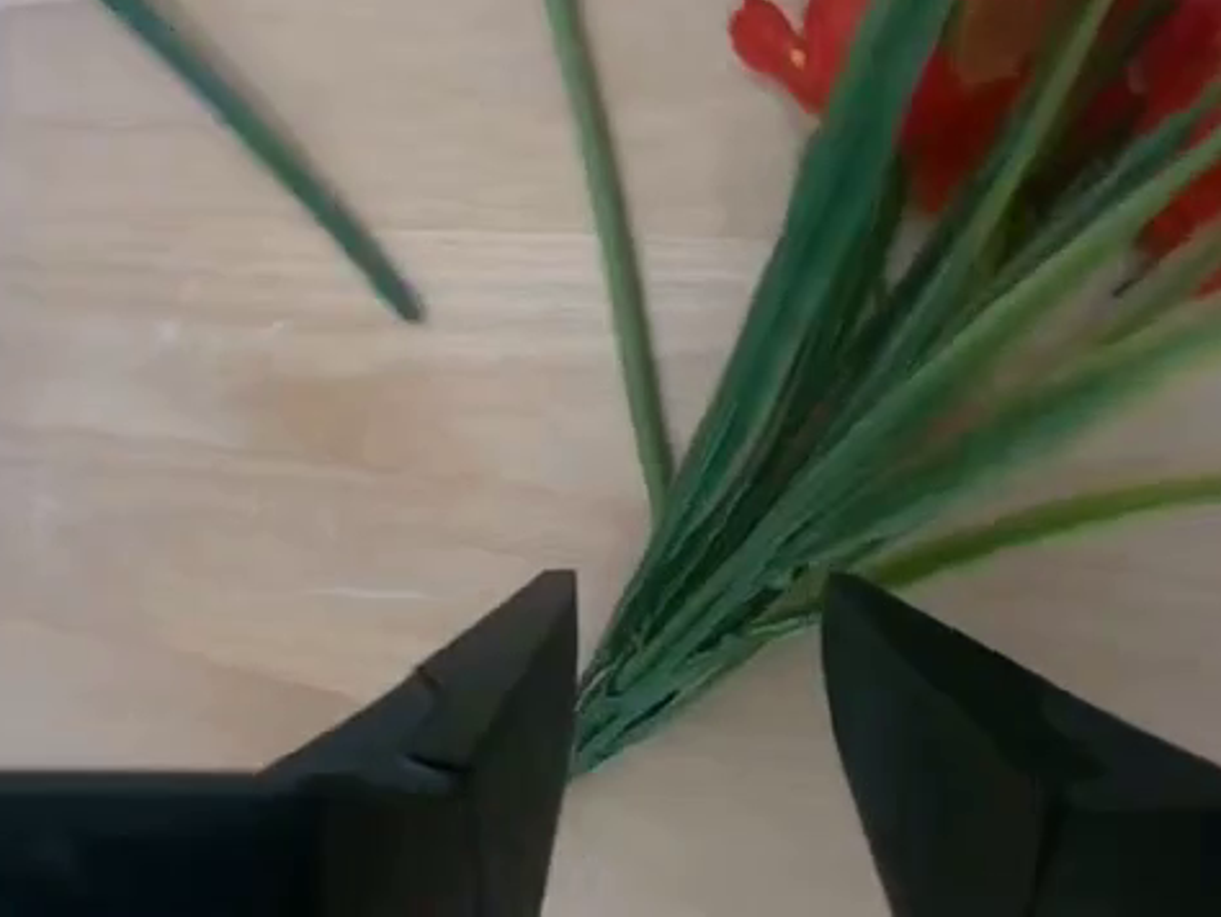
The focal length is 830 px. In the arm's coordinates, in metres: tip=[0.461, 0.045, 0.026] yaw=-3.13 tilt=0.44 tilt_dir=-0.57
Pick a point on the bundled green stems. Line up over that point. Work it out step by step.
Bundled green stems: at (686, 645)
Spot straight below the gripper: (741, 566)
Offset right in the picture ≈ -0.008 m
Offset up in the picture ≈ -0.014 m
Picture right, in the arm's axes = (cos(yaw), sin(yaw)) = (cos(-3.13), sin(-3.13)) = (-1.000, -0.012)
Picture up, in the arm's axes = (-sin(yaw), cos(yaw)) = (0.012, -1.000)
Move = offset right · picture right + offset up · picture up = -0.008 · (-1.000, -0.012) + (-0.014) · (0.012, -1.000) = (0.008, 0.014) m
Target = tip + move = (0.461, 0.045) + (0.008, 0.014) = (0.469, 0.059) m
Distance to move = √(0.008² + 0.014²) = 0.016 m
Lined up already (within 0.02 m)? 0.016 < 0.02, so yes
